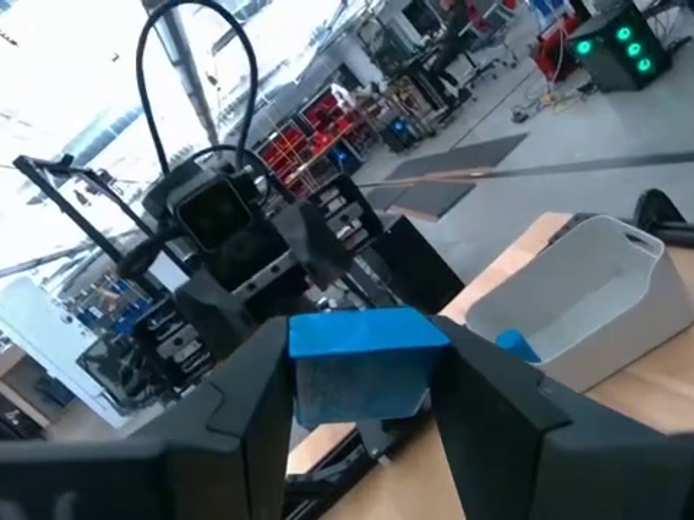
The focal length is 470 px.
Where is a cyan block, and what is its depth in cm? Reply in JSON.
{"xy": [365, 353], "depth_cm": 8.6}
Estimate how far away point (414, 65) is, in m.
5.25
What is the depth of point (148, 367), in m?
1.79
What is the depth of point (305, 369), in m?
0.09
